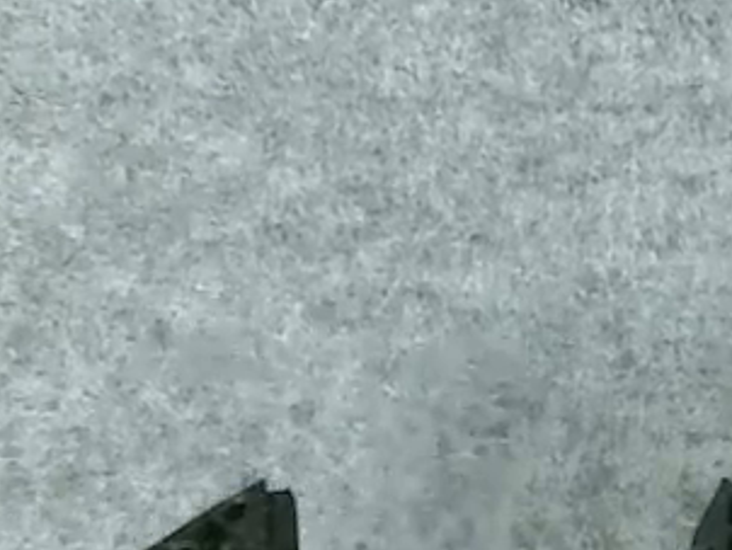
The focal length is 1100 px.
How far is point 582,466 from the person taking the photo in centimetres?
16.3

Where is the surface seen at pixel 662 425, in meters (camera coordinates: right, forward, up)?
(0.045, 0.165, -0.023)

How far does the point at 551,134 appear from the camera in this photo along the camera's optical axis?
0.573 ft

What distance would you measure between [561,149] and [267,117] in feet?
0.15

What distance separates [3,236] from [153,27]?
0.132ft

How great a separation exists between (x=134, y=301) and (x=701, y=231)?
88mm

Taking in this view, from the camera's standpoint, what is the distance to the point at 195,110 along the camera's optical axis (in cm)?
17.4

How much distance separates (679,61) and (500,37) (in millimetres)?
29

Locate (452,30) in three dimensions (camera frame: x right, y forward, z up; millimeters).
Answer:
(14, 178, 39)

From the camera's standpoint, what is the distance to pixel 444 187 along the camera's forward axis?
17.2 centimetres

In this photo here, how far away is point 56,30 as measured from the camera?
0.579ft

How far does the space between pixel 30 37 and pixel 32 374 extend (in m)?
0.05

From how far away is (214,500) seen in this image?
0.16 meters

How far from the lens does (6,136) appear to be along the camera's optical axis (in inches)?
6.80

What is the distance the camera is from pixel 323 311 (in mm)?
167

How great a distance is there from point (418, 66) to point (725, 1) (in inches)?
1.97

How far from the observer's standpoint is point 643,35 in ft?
0.58

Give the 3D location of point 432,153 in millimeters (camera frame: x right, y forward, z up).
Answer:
(10, 173, 19)
